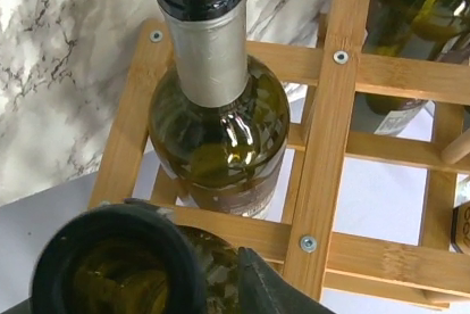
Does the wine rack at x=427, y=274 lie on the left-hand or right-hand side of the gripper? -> That's right.
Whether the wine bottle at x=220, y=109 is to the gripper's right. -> yes
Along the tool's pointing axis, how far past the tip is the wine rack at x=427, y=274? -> Still 2.7 cm.
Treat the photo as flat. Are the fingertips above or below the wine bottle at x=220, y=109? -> In the photo, the fingertips are below the wine bottle at x=220, y=109.
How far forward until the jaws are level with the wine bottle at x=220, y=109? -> About 7.2 cm.
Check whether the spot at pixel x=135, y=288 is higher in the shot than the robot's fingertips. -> No.
